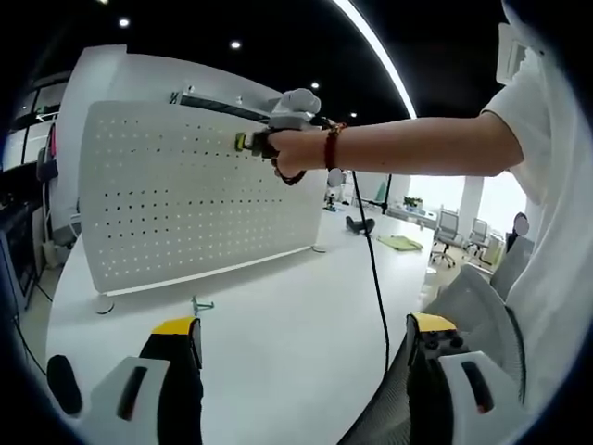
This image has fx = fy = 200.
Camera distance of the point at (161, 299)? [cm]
29.9
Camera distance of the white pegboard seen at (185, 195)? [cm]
34.1
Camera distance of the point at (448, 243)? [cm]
293.0
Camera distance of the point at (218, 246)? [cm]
43.6
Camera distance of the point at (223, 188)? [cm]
40.5
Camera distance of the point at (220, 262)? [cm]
45.3
